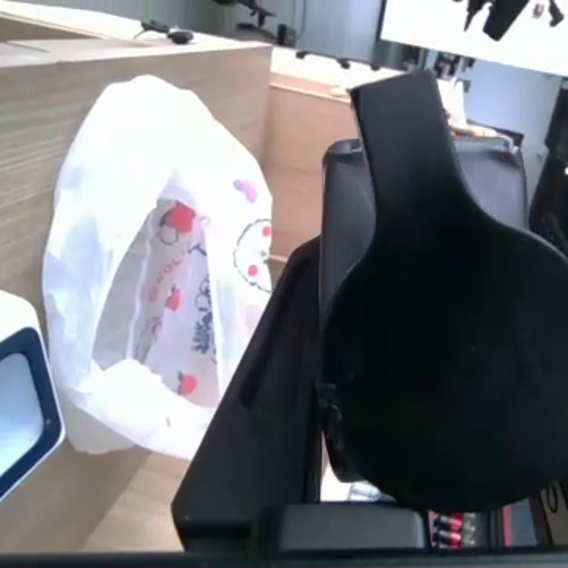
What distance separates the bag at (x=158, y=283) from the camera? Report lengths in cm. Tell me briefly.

54.7 cm, roughly.

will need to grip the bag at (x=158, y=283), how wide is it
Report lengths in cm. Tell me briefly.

Maybe 19.9 cm.

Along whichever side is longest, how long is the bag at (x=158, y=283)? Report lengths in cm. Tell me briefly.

Roughly 32.7 cm.

